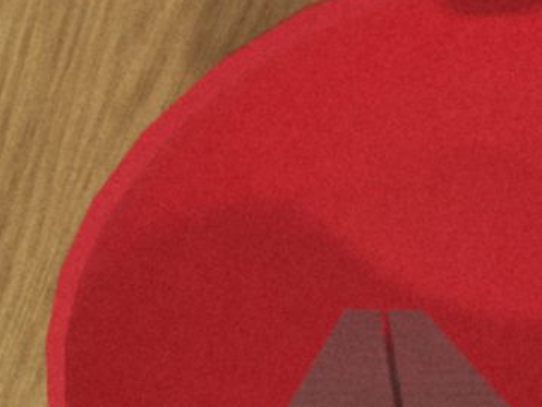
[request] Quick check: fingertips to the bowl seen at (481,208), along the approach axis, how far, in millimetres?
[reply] 52 millimetres
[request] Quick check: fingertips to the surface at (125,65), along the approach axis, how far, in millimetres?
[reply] 54 millimetres
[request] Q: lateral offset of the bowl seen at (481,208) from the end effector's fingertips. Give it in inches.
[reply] right 1.0 inches
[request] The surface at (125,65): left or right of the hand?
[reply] left
